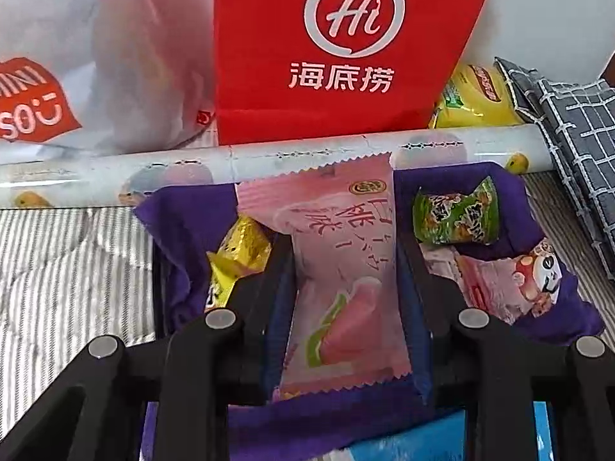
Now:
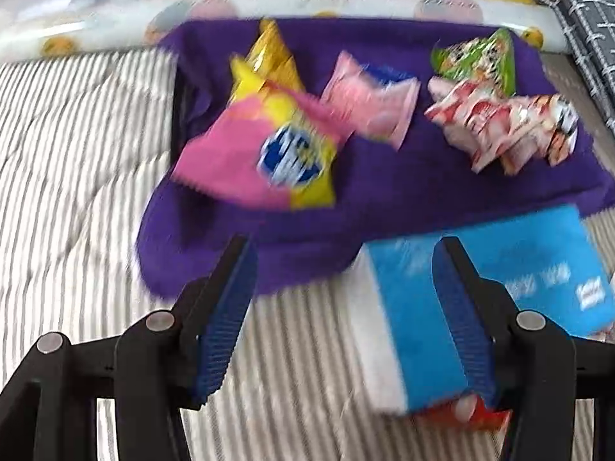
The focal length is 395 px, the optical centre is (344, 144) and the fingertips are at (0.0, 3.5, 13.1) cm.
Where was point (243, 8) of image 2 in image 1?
[218, 171]
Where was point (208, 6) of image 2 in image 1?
[182, 169]
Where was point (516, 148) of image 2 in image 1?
[500, 318]
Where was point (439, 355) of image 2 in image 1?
out of view
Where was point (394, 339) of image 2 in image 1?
out of view
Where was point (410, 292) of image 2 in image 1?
out of view
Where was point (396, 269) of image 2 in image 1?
out of view
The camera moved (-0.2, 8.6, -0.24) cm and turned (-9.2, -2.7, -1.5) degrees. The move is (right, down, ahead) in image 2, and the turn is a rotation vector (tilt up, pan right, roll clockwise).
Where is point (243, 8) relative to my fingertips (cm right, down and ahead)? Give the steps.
Same point in image 1: (218, 171)
Lens distortion: too large to triangulate
Depth by eye ~ 31.3 cm
Right of the camera ~ -8.6 cm
Down from the camera ~ -11.6 cm
From the fingertips = (right, down, depth) - fingertips = (-8.6, -11.6, 31.3) - (0.0, 3.5, 13.1) = (-8.6, -15.1, 18.2) cm
Between the fingers? no
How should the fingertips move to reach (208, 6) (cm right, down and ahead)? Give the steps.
Same point in image 1: (182, 169)
Lens distortion: too large to triangulate
Depth by eye ~ 30.5 cm
Right of the camera ~ -11.5 cm
Down from the camera ~ -11.8 cm
From the fingertips = (right, down, depth) - fingertips = (-11.5, -11.8, 30.5) - (0.0, 3.5, 13.1) = (-11.5, -15.3, 17.4) cm
Between the fingers? no
